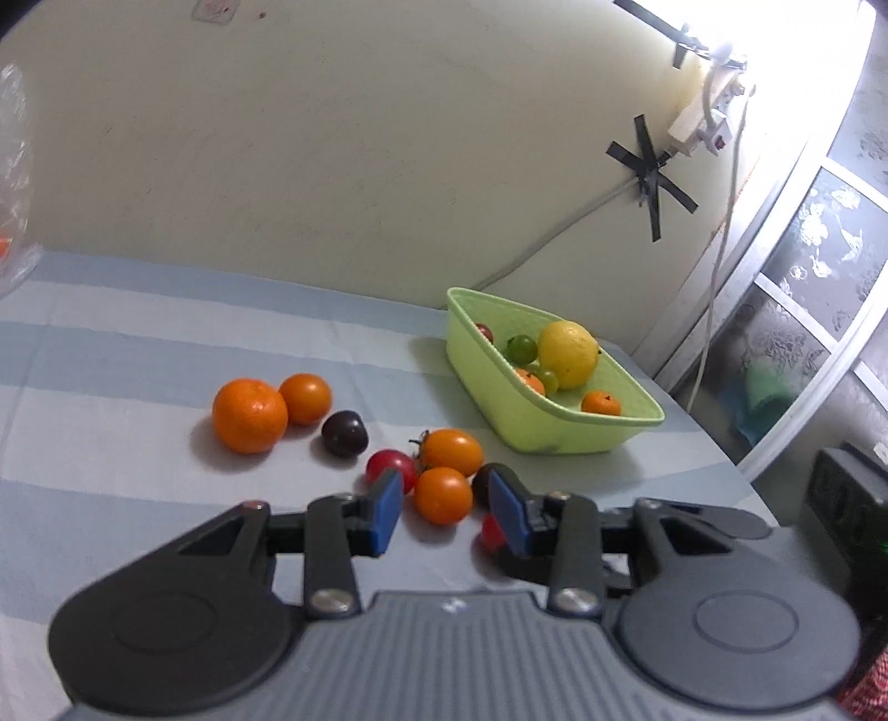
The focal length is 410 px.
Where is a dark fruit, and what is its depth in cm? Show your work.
Position in the image: (343, 431)
Endpoints: (336, 412), (351, 457)
Apparent size = sqrt((351 - 336)**2 + (457 - 412)**2) = 47 px
True size ~ 2.5 cm
Depth = focal length * true size / apparent size = 410 * 2.5 / 47 = 21.8 cm
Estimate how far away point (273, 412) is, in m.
0.183
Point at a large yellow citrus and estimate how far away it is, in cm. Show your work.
Position in the image: (569, 349)
Endpoints: (545, 326), (589, 377)
Apparent size = sqrt((589 - 545)**2 + (377 - 326)**2) = 67 px
True size ~ 6.3 cm
Depth = focal length * true size / apparent size = 410 * 6.3 / 67 = 38.6 cm
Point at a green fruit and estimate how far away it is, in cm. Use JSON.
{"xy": [522, 346], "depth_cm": 39.8}
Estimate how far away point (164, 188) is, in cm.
24.7
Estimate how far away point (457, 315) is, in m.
0.321
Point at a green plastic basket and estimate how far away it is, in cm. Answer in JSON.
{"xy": [531, 421], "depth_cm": 26.5}
